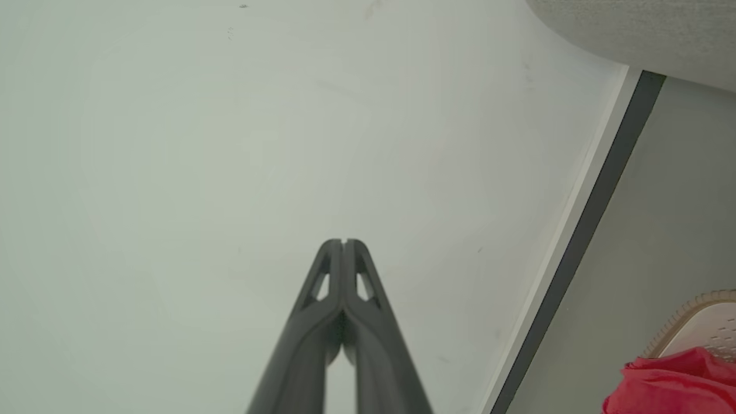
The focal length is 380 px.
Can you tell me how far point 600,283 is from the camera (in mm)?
661

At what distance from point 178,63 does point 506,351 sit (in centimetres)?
79.4

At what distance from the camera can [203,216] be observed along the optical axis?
0.584 meters

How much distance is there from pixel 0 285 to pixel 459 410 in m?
0.955

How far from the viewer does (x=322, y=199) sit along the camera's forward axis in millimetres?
596

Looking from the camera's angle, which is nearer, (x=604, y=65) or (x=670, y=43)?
(x=670, y=43)

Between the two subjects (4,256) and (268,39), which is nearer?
(268,39)

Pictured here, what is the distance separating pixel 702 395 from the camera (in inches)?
13.58

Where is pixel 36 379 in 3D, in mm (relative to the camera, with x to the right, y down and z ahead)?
(-671, 347, 685)

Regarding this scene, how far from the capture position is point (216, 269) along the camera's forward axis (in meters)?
0.629

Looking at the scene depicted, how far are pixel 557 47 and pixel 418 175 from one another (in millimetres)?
259

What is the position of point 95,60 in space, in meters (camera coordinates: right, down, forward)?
(-0.353, -0.190, 0.470)

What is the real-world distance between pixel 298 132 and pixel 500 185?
0.330 metres

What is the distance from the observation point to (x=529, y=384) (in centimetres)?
81.3

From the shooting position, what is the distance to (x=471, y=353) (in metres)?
0.786

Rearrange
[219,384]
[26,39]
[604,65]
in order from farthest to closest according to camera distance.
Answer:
[219,384] > [604,65] > [26,39]

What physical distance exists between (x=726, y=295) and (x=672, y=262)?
0.795 feet

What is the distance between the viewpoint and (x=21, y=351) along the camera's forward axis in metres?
0.650

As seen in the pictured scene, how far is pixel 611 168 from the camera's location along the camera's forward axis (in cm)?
62.2

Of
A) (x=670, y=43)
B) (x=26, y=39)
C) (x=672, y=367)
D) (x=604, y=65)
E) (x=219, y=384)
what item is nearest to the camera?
(x=670, y=43)

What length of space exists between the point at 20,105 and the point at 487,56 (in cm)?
63.9

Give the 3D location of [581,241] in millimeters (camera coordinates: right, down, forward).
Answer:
(377, 62, 679)
